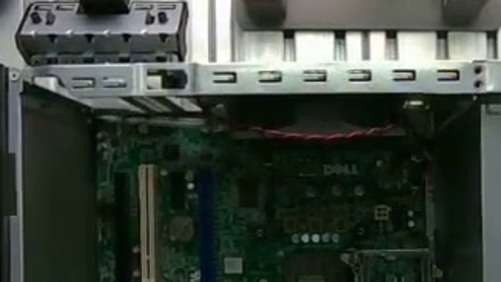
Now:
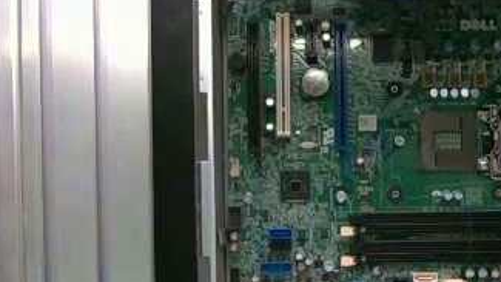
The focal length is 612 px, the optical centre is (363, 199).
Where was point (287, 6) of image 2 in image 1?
[155, 154]
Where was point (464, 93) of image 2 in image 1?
[326, 237]
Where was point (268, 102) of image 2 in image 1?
[134, 249]
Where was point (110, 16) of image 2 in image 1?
out of view
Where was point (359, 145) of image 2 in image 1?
out of view
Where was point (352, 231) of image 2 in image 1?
out of view
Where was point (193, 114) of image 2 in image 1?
out of view
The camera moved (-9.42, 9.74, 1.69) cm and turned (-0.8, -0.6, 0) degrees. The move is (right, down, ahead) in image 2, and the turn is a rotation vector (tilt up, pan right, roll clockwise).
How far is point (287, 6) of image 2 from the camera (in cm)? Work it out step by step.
Same point in image 1: (155, 154)
Lens distortion: small
Without the rotation = (155, 154) rotated by (0.8, 0.6, 0) degrees = (162, 146)
Parallax in y = 146 - 6 = 140 px
Pixels from centre = 146 - 199 = -53 px
Depth = (focal length · move down - pixels from centre · move ahead) / parallax = (612 · 9.74 - (-53) · 1.69) / 140 = (5960.88 - (-89.57)) / 140 = 6050.45 / 140 = 43.2 cm
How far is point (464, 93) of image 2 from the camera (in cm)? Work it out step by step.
Same point in image 1: (326, 237)
Lens distortion: small
Without the rotation = (326, 237) rotated by (0.8, 0.6, 0) degrees = (332, 228)
Parallax in y = 228 - 93 = 135 px
Pixels from centre = 228 - 199 = 29 px
Depth = (focal length · move down - pixels from centre · move ahead) / parallax = (612 · 9.74 - 29 · 1.69) / 135 = (5960.88 - 49.01) / 135 = 5911.87 / 135 = 43.8 cm
